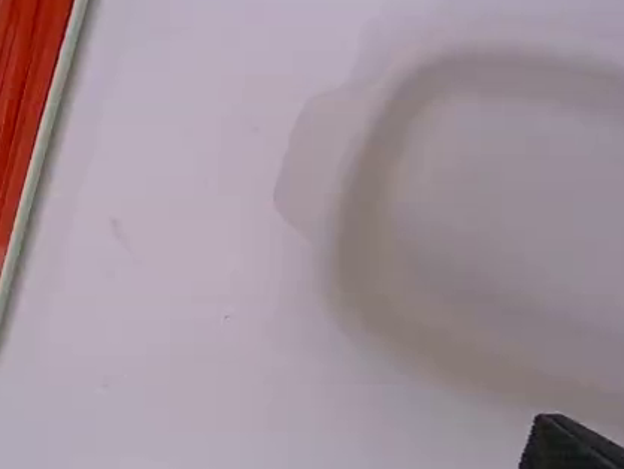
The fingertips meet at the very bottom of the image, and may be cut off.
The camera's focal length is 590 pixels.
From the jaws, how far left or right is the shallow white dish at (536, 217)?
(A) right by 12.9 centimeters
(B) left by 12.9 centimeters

(A) right by 12.9 centimeters

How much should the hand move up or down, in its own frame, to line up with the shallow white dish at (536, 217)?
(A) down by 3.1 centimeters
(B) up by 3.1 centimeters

(A) down by 3.1 centimeters

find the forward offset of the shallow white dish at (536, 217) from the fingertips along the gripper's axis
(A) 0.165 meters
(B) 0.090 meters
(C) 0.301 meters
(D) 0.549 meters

(A) 0.165 meters

